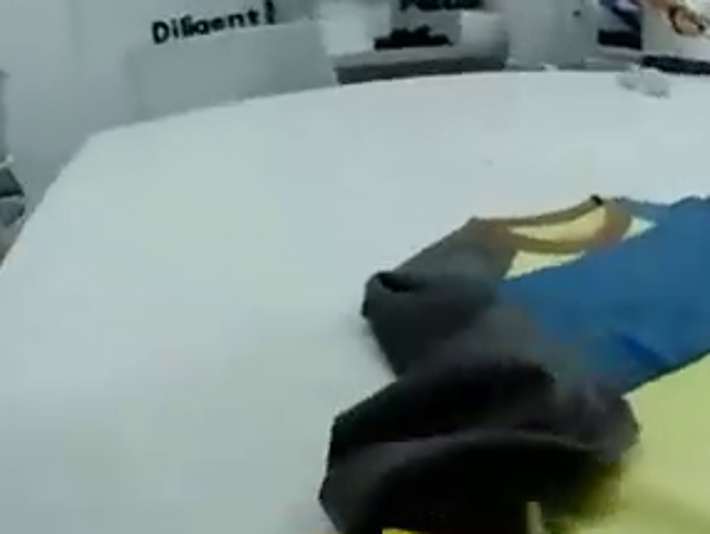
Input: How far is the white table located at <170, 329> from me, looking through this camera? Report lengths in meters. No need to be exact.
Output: Roughly 0.29 m
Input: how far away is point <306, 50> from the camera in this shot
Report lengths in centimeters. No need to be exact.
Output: Roughly 110 cm
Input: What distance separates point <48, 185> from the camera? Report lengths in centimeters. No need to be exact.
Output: Roughly 224 cm
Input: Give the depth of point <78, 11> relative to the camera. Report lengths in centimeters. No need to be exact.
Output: Roughly 203 cm
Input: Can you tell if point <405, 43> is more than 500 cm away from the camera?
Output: Nope
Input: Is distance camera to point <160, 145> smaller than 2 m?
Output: Yep
